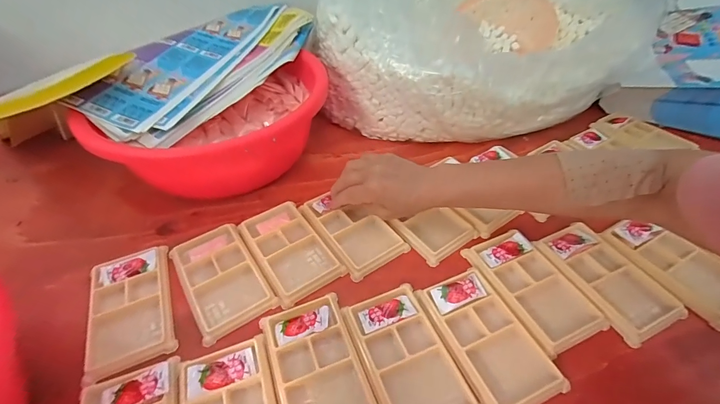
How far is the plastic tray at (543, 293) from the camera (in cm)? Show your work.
Edges: (492, 238), (581, 341)
Actual span ~ 14.6 cm
Span in pixels = sqrt((581 - 492)**2 + (341 - 238)**2) = 136 px
Focal length ~ 350 px
Distance from the camera = focal length * actual span / span in pixels = 350 * 14.6 / 136 = 37.6 cm
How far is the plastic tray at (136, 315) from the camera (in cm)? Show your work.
Edges: (166, 246), (82, 386)
Actual span ~ 17.2 cm
Span in pixels = sqrt((166 - 82)**2 + (386 - 246)**2) = 163 px
Distance from the camera = focal length * actual span / span in pixels = 350 * 17.2 / 163 = 36.9 cm
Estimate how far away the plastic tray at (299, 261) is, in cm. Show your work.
Edges: (267, 210), (315, 291)
Actual span ~ 11.3 cm
Span in pixels = sqrt((315 - 267)**2 + (291 - 210)**2) = 94 px
Distance from the camera = focal length * actual span / span in pixels = 350 * 11.3 / 94 = 42.1 cm
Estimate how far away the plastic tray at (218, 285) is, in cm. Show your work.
Edges: (191, 239), (243, 325)
Actual span ~ 11.3 cm
Span in pixels = sqrt((243 - 191)**2 + (325 - 239)**2) = 100 px
Distance from the camera = focal length * actual span / span in pixels = 350 * 11.3 / 100 = 39.6 cm
